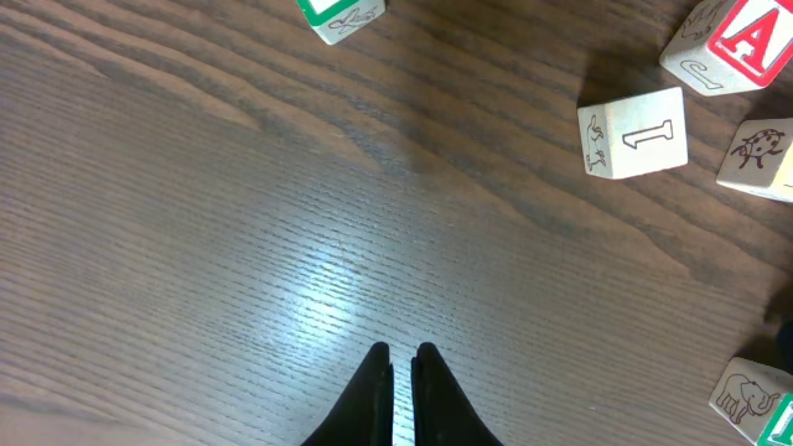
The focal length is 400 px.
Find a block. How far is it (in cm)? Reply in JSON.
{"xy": [632, 128], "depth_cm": 15.3}
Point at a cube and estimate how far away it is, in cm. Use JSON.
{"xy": [756, 172], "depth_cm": 16.5}
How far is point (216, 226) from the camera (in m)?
0.20
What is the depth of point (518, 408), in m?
0.21
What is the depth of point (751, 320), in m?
0.20
